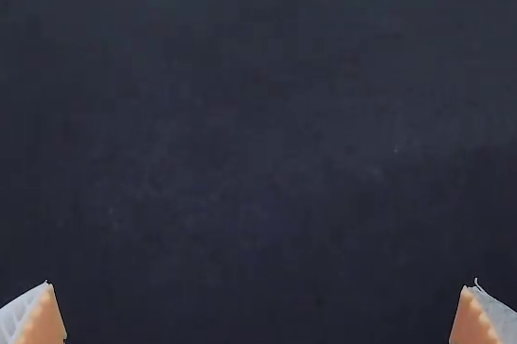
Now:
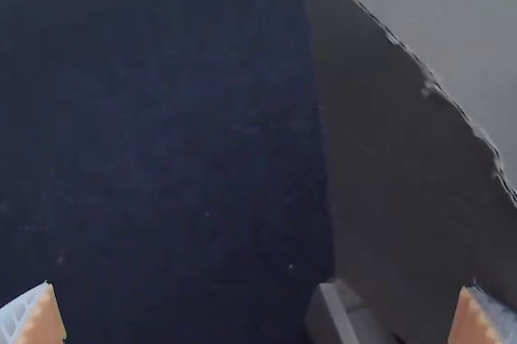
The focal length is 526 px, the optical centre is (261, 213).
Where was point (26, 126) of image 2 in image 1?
[216, 200]
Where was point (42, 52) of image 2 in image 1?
[237, 107]
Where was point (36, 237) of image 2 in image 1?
out of view
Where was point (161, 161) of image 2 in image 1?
[383, 281]
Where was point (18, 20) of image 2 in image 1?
[202, 55]
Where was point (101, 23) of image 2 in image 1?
[312, 86]
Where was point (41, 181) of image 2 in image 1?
[235, 277]
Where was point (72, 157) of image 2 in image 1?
[277, 255]
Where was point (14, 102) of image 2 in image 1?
[201, 165]
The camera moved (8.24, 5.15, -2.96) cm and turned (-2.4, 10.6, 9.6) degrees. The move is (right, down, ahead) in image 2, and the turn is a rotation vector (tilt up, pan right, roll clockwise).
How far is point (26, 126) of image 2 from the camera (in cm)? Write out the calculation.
Match in image 1: (216, 200)
Lens distortion: too large to triangulate
Estimated depth ≈ 33.6 cm
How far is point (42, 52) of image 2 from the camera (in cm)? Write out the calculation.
Match in image 1: (237, 107)
Lens distortion: too large to triangulate
Estimated depth ≈ 36.4 cm
